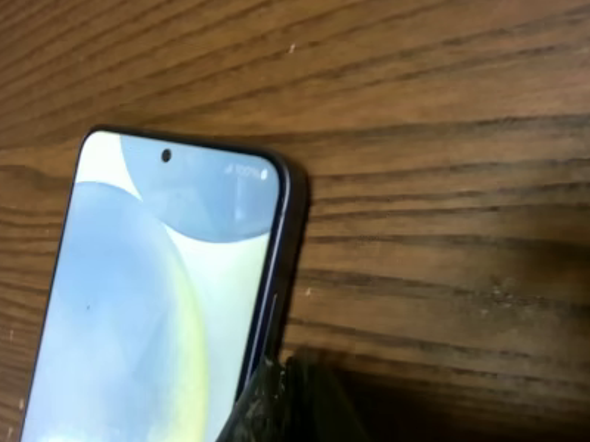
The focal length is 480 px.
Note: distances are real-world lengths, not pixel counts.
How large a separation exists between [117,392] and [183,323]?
29mm

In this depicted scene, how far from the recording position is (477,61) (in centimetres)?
9.0

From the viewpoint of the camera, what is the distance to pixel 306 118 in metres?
0.109

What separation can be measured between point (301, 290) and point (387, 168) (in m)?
0.032

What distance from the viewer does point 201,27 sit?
0.130m

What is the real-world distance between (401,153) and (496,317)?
36 mm

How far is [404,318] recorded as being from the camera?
0.094 meters

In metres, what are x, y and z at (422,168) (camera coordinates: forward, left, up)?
(0.094, -0.025, 0.010)

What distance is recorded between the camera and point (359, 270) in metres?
0.099

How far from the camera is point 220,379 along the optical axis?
4.04 inches

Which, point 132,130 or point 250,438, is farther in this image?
point 132,130

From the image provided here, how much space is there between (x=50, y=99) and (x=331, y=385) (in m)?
0.141

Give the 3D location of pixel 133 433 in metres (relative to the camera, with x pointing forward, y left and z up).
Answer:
(0.115, 0.038, -0.051)

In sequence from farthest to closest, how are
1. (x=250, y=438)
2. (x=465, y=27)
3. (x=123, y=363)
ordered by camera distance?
(x=123, y=363) > (x=465, y=27) > (x=250, y=438)

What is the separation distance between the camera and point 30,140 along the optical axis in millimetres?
168

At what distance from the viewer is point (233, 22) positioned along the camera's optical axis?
124mm

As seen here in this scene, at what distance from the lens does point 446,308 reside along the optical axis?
0.090 metres

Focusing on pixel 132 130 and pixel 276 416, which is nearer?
pixel 276 416

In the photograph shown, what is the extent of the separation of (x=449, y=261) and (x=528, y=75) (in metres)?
0.037

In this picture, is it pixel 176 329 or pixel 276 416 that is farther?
pixel 176 329

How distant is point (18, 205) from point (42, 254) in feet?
0.077

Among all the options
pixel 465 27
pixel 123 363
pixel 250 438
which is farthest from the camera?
pixel 123 363

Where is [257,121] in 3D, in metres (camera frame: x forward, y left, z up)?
(0.117, 0.009, 0.024)
